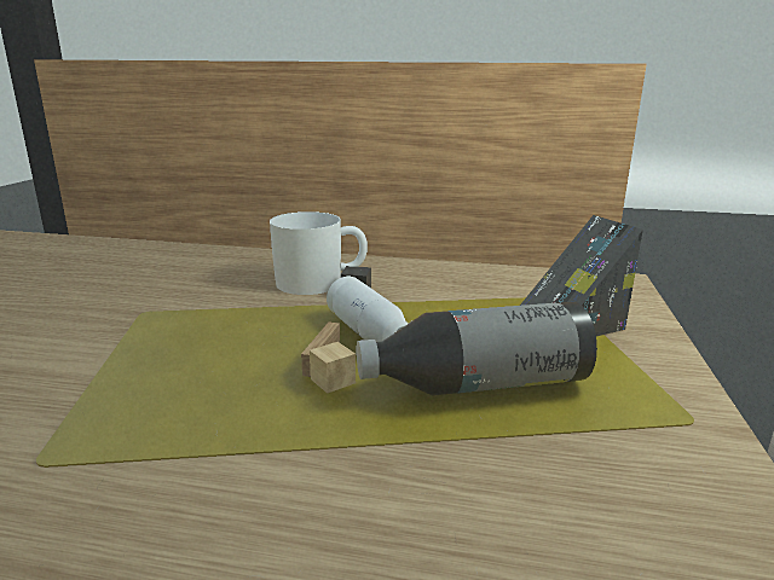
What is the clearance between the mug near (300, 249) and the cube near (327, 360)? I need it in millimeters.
184 millimeters
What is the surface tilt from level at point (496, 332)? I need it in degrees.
41 deg
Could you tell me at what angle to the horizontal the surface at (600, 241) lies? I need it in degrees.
46 deg
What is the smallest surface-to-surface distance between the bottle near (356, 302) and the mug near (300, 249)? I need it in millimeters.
71 millimeters
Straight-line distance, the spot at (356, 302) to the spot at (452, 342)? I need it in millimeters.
141 millimeters
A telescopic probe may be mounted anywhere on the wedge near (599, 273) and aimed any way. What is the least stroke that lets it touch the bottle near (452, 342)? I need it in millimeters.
26 millimeters
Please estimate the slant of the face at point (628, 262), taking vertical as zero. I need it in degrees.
0 deg
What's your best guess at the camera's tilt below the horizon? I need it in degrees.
21 deg
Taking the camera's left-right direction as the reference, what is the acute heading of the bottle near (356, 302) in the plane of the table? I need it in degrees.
61 deg
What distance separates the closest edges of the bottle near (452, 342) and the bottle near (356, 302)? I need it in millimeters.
16 millimeters
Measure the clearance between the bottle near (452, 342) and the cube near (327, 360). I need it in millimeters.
6 millimeters
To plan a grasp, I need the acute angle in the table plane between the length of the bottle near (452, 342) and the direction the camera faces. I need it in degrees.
78 deg
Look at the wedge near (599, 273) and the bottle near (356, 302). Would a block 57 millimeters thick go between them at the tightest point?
yes
